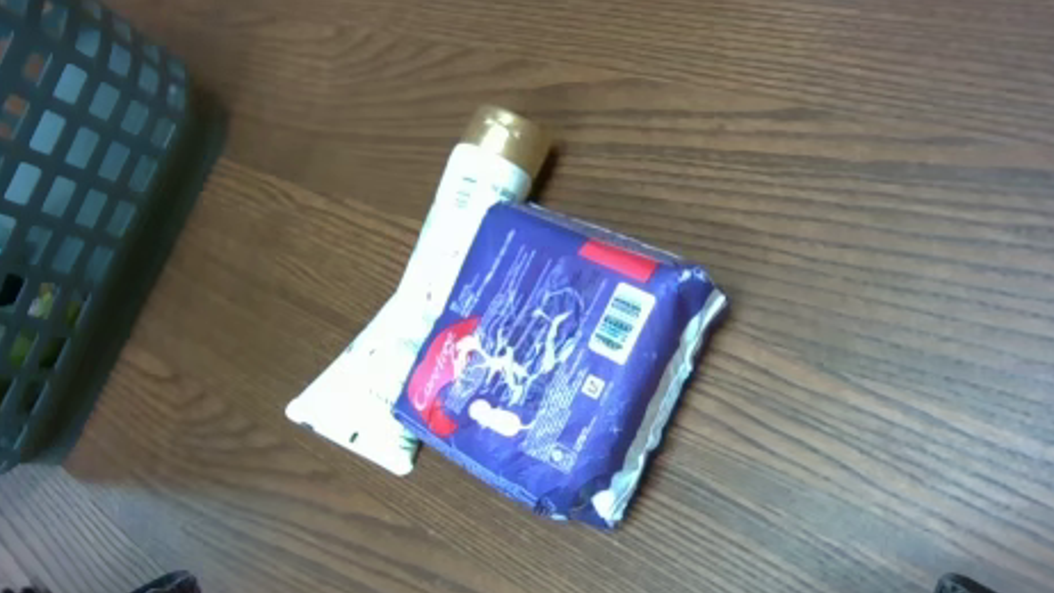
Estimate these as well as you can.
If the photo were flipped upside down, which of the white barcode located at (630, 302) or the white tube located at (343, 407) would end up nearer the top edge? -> the white tube
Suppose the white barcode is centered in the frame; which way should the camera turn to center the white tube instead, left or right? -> left
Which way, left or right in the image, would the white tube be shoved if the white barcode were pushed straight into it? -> left
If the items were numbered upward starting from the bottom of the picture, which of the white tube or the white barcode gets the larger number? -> the white barcode
